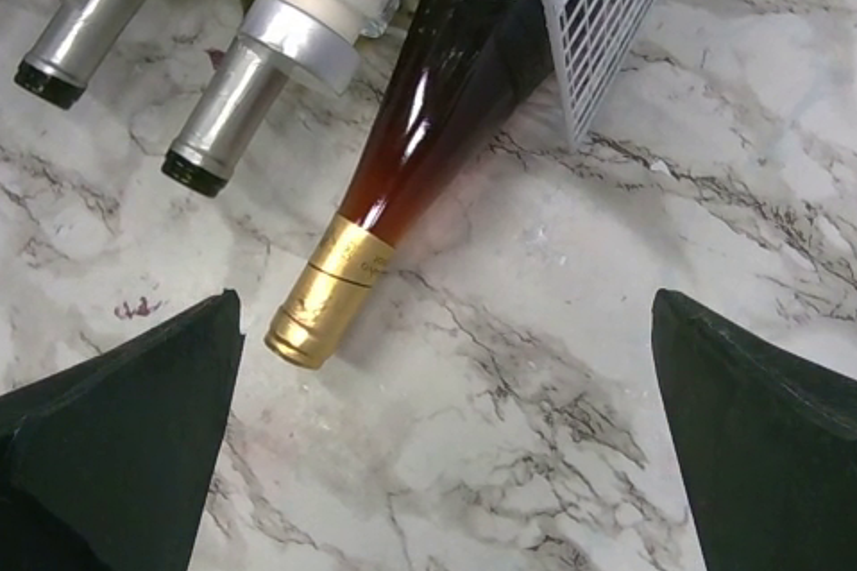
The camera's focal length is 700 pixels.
> Does nudging the gold cap @ (315, 315) on its right side, as the camera sees it, move it closer or farther, relative to the bottle @ (475, 52)?
Farther.
> If you pan a magnifier downward starting at the photo's top edge, which of the gold cap @ (315, 315) or the bottle @ (475, 52) does it pass over first?
The bottle.
> If the gold cap @ (315, 315) rolls and bumps the bottle @ (475, 52), does the bottle @ (475, 52) get pushed left or right as the camera sees it?
Right.
